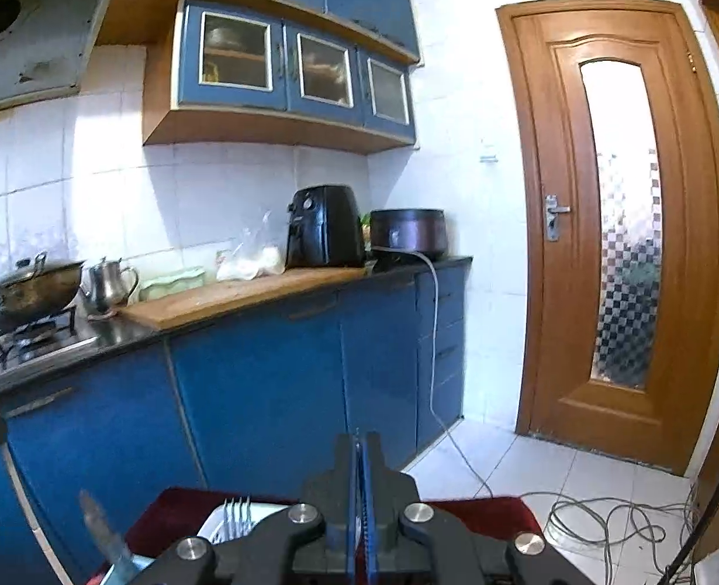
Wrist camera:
whether the wooden door @ (616,227) is farther from the viewer than the knife @ (103,534) yep
Depth reading at the spot at (290,523), in millimetres? Digits only. 67
What's the distance to the spot at (349,444) from the camera position, in millimetres? Digits only. 103
The spot at (164,261) is less than 700 mm from camera, true? nope
